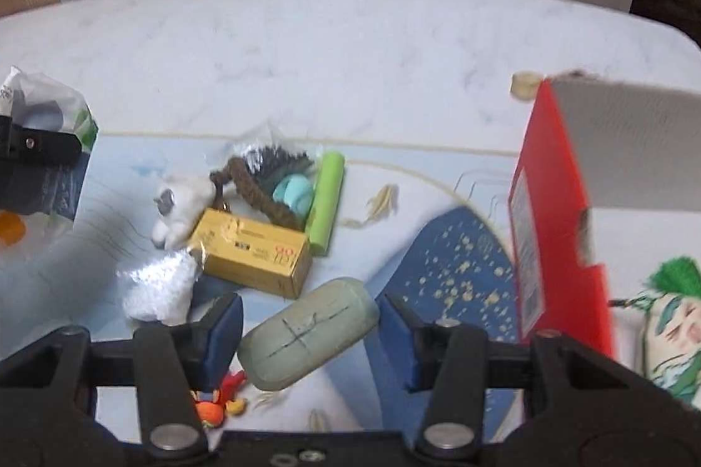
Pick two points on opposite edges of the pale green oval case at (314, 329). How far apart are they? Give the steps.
Physical size: about 4.4 cm
Endpoints: (245, 374), (369, 294)
Apparent size = sqrt((369 - 245)^2 + (374 - 294)^2) = 148 px
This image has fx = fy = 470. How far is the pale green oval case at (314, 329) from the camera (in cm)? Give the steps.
Distance = focal length * physical size / apparent size = 470 * 4.4 / 148 = 14.0 cm
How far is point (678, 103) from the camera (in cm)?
22.0
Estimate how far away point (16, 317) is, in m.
0.29
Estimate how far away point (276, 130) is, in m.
0.39
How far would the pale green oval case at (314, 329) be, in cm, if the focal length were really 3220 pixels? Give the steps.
Distance = focal length * physical size / apparent size = 3220 * 4.4 / 148 = 95.7 cm
